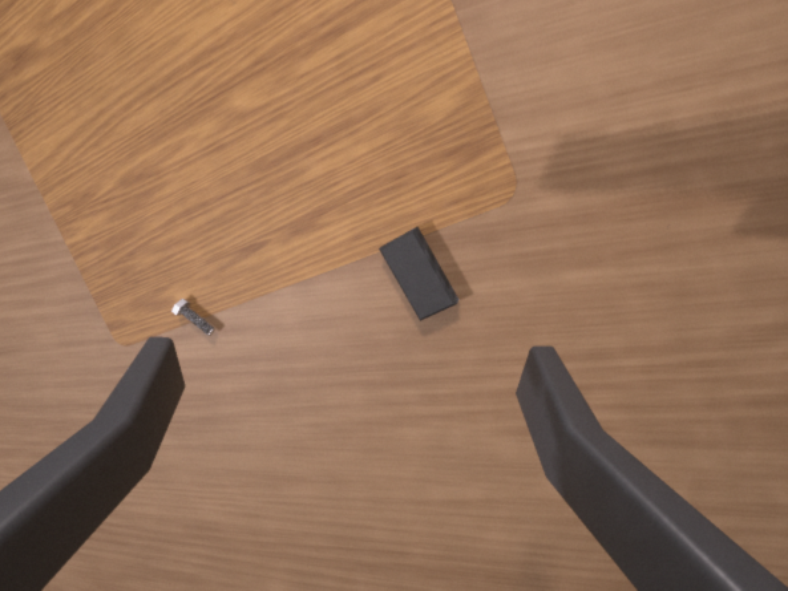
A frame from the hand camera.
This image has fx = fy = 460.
[request] Figure out whether the block at (419,274) lies left or right of the hand.
[reply] Right.
[request] Which side would I find the bolt at (193,316) on relative to my fingers, left or right?
[reply] Left.
[request] Is point (4,160) positioned to the left or right of the gripper in this frame?
[reply] Left.
[request] Distance from the end of the fingers to point (304,478), please.
[reply] About 19.1 centimeters.
